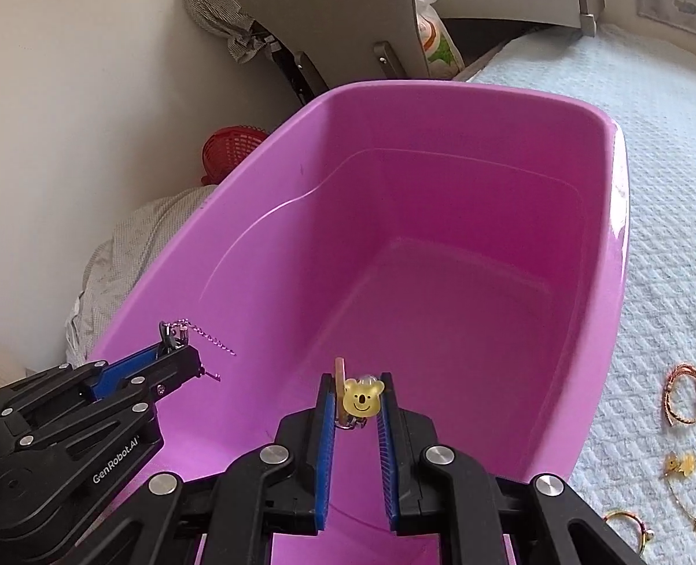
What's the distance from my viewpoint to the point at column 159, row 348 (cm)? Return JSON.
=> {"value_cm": 18.0}
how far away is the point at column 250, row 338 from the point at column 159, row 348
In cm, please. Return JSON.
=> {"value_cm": 11.8}
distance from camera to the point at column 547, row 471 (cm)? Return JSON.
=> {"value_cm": 8.4}
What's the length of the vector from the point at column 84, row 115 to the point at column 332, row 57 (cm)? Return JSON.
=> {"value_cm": 73.0}
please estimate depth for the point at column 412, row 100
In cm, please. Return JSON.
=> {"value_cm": 26.0}
